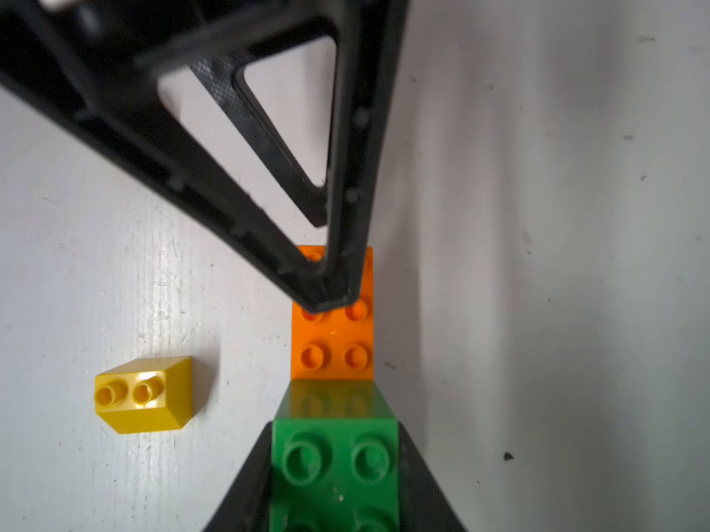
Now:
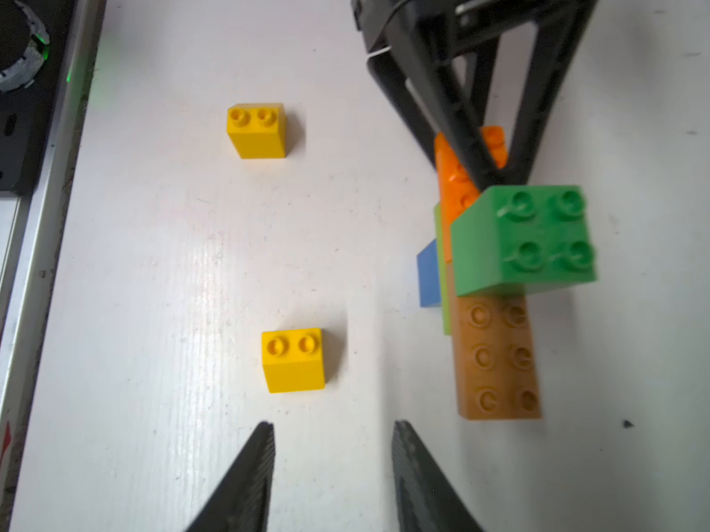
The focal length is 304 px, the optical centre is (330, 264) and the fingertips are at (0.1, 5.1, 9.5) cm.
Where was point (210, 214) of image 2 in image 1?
[60, 218]
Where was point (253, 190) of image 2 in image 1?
[112, 190]
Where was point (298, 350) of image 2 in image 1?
[133, 399]
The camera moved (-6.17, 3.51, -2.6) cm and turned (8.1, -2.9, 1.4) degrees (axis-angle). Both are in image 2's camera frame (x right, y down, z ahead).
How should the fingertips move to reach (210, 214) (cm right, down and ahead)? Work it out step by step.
Match in image 1: (60, 218)
Lens distortion: small
With the camera's turn undone = (60, 218) rotated by (-8.1, 2.9, -1.4) degrees = (88, 268)
Disparity in x = 88 - 210 = -122 px
Pixels from centre = 88 - 330 = -242 px
Depth = (focal length * move right - pixels from centre * move ahead) / disparity = (304 * (-6.17) - (-242) * (-2.6)) / (-122) = (-1875.68 - 629.2) / (-122) = -2504.88 / (-122) = 20.5 cm
Right of the camera ~ -8.1 cm
Down from the camera ~ -3.1 cm
From the fingertips = (right, down, depth) - fingertips = (-8.1, -3.1, 20.5) - (0.1, 5.1, 9.5) = (-8.2, -8.2, 11.0) cm
Between the fingers? no
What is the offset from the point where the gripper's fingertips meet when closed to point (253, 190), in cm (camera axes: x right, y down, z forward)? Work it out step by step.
Match in image 1: (112, 190)
Lens distortion: small
With the camera's turn undone = (112, 190) rotated by (-8.1, 2.9, -1.4) degrees = (138, 241)
Disparity in x = 138 - 253 = -115 px
Pixels from centre = 138 - 330 = -192 px
Depth = (focal length * move right - pixels from centre * move ahead) / disparity = (304 * (-6.17) - (-192) * (-2.6)) / (-115) = (-1875.68 - 499.2) / (-115) = -2374.88 / (-115) = 20.7 cm
Right of the camera ~ -5.3 cm
Down from the camera ~ -4.7 cm
From the fingertips = (right, down, depth) - fingertips = (-5.3, -4.7, 20.7) - (0.1, 5.1, 9.5) = (-5.4, -9.8, 11.2) cm
Between the fingers? no
